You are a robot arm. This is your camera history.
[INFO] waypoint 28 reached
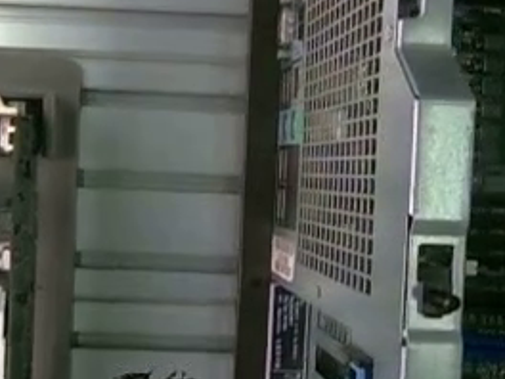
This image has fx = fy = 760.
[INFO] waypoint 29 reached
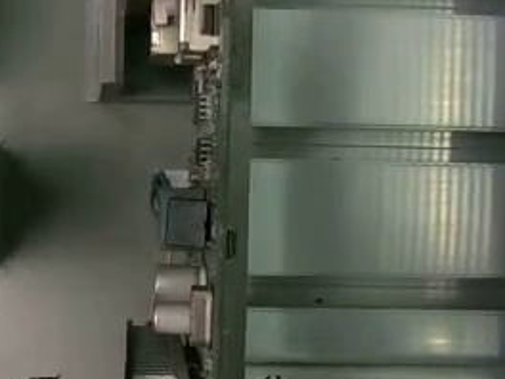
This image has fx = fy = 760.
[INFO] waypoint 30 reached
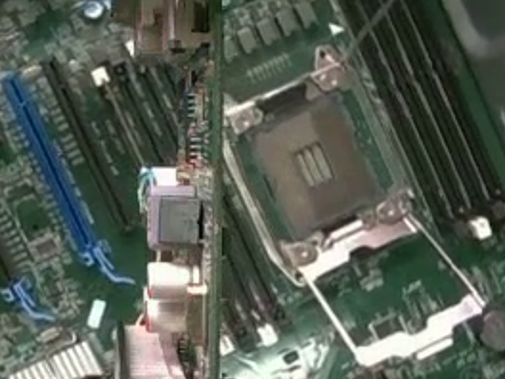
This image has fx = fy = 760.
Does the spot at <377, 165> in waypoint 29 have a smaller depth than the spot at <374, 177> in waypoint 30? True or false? true
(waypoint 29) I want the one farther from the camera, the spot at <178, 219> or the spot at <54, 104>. spot at <54, 104>
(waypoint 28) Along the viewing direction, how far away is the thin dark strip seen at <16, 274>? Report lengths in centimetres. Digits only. 28.1
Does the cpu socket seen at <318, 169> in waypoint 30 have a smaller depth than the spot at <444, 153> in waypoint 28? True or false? false
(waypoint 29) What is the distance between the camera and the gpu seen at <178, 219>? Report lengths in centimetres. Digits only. 13.1
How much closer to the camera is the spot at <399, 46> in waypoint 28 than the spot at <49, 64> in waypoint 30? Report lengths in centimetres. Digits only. 11.4
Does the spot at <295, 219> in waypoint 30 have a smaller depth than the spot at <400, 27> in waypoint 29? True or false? false
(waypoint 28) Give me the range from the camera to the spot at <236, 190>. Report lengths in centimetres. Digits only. 37.4
